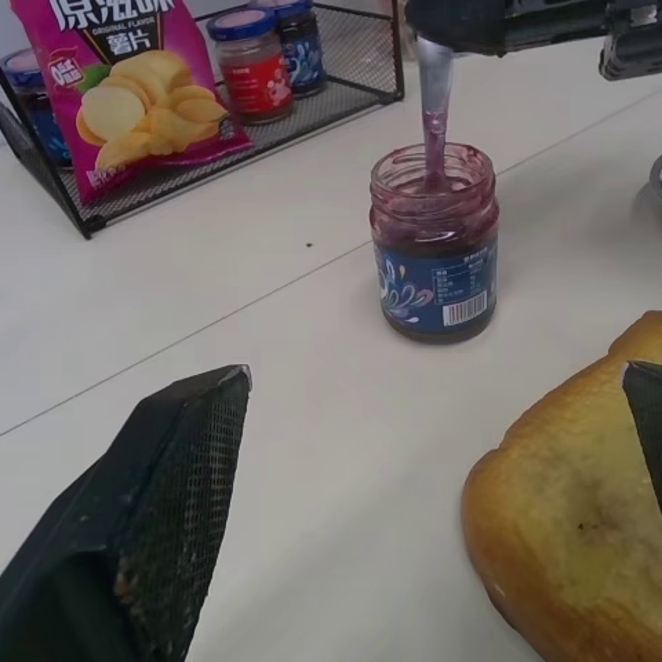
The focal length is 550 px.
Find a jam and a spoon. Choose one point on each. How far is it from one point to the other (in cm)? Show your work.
Jam: pixel (432, 251), depth: about 22.8 cm
Spoon: pixel (432, 102), depth: about 22.4 cm
Gap in the image plane: about 6.1 cm
Depth gap = 22.8 - 22.4 = 0.4 cm
Total distance = sqrt(gap in the image plane^2 + depth gap^2) = sqrt(6.1^2 + 0.4^2) = 6.1 cm
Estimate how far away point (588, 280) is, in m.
0.295
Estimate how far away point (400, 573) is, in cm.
19.0
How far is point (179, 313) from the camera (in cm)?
30.9
